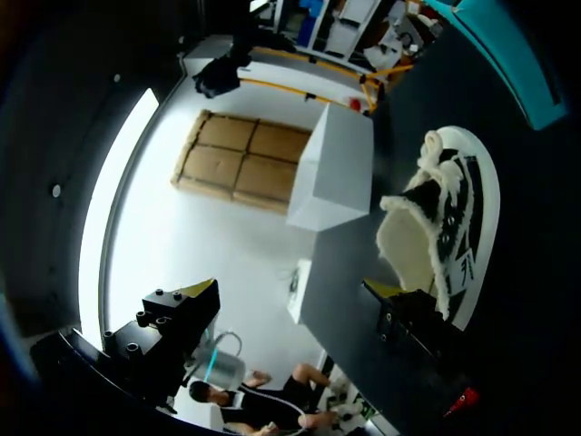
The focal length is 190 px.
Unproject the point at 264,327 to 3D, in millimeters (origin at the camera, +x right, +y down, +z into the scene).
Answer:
(-217, 980, 1457)

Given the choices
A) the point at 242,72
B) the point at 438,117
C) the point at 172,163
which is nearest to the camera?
the point at 438,117

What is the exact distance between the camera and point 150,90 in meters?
1.208

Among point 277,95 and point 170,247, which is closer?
point 170,247

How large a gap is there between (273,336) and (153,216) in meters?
1.537

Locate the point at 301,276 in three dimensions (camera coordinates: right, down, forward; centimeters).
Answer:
(9.0, 45.3, 135.8)

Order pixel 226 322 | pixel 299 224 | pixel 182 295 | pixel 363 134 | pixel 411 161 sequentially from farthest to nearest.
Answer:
1. pixel 226 322
2. pixel 299 224
3. pixel 363 134
4. pixel 411 161
5. pixel 182 295

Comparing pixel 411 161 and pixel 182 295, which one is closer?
pixel 182 295

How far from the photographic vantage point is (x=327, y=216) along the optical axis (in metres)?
0.521

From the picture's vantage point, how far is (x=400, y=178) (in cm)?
31.8

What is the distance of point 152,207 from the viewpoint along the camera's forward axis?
1.464 metres

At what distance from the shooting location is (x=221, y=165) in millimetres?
1529

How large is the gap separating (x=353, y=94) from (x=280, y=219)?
65.22 inches

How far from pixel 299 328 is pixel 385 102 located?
67.94 inches

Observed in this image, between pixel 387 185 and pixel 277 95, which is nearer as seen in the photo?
pixel 387 185

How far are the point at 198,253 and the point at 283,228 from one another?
76.4 centimetres

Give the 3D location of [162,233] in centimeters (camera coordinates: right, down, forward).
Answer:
(-112.8, 17.0, 143.7)

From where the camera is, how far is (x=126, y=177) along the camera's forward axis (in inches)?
57.32

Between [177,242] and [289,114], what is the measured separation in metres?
1.645

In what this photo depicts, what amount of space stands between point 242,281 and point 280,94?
195.7 cm

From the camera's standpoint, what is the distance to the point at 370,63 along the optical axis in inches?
65.86

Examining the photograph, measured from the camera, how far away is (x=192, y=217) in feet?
4.975

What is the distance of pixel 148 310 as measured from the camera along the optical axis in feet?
0.202
